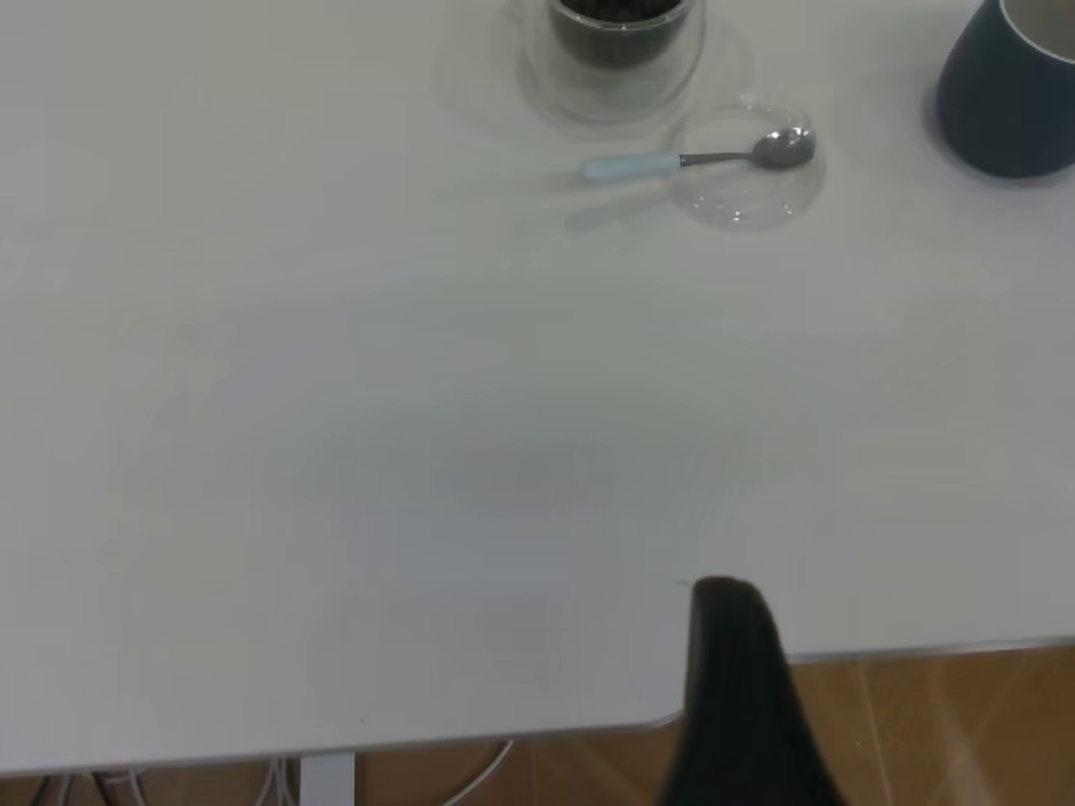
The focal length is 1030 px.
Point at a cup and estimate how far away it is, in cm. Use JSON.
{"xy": [1005, 91], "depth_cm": 52.7}
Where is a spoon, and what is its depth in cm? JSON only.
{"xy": [785, 150], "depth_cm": 58.4}
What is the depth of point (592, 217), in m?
0.567
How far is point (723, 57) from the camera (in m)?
0.615
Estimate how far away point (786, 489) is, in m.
0.500
